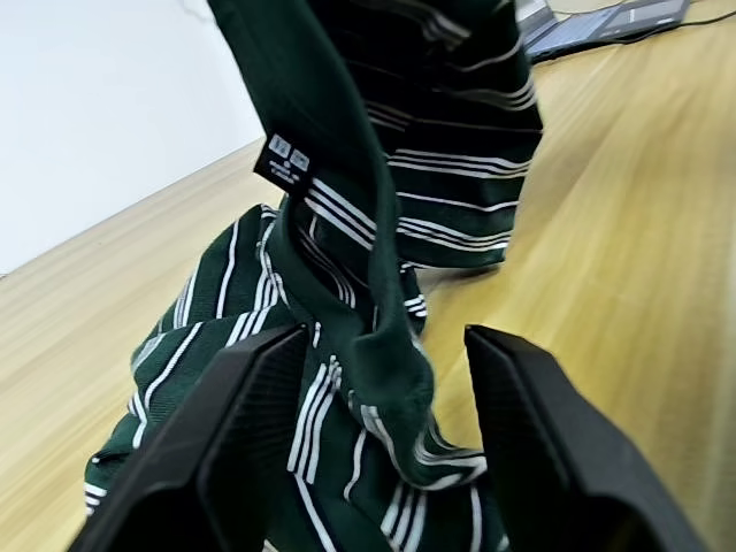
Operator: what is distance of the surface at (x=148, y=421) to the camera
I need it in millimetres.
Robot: 156
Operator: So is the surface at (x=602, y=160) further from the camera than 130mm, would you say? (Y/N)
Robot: Y
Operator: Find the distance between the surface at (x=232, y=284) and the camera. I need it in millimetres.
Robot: 227
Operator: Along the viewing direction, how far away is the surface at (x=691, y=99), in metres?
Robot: 0.286
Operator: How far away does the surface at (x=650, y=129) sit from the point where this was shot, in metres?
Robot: 0.270
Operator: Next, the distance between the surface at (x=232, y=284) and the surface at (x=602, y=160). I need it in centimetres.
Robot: 27.7
